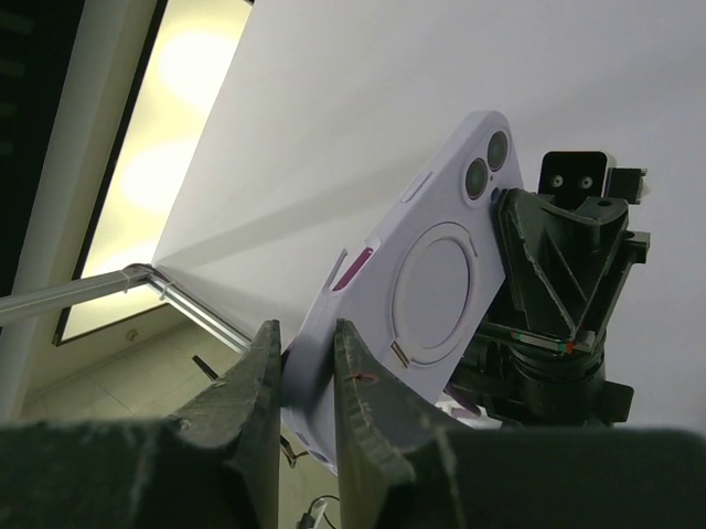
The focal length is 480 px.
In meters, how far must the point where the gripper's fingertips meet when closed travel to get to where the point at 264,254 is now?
0.726

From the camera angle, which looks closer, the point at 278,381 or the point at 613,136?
the point at 278,381

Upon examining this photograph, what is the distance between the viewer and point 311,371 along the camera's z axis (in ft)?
0.423

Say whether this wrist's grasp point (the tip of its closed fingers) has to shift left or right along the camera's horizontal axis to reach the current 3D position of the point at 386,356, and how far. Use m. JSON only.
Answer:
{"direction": "right", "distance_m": 0.024}

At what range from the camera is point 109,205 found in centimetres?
236.4

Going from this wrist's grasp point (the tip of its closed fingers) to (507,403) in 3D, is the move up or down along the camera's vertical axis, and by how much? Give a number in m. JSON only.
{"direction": "down", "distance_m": 0.078}

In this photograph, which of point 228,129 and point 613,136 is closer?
point 613,136

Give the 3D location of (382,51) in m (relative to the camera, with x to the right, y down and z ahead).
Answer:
(0.043, -0.325, 0.731)

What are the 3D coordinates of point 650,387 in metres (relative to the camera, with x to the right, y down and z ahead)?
(0.419, 0.174, 0.701)

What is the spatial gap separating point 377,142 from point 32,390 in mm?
2971

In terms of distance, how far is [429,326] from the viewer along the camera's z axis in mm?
184

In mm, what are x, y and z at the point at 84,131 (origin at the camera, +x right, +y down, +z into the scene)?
(-1072, -531, 1816)

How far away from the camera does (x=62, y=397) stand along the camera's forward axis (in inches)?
112.03

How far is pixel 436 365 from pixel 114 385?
339.6 cm

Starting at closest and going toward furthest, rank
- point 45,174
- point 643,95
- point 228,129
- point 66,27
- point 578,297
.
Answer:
point 578,297
point 643,95
point 228,129
point 66,27
point 45,174

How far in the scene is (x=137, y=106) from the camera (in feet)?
7.124

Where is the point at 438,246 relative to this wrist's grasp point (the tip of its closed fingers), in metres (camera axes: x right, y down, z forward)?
(0.044, -0.026, 0.034)

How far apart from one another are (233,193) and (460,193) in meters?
0.725

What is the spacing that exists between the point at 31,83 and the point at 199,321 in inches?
53.64

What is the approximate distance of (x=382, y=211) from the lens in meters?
0.773

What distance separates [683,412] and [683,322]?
0.432 feet

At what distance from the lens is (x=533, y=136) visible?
688 mm

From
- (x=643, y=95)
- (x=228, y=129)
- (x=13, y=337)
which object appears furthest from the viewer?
(x=13, y=337)

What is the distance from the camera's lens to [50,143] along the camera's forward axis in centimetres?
180.1

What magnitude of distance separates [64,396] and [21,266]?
126.1cm

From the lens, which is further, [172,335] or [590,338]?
[172,335]

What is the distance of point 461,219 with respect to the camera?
0.630ft
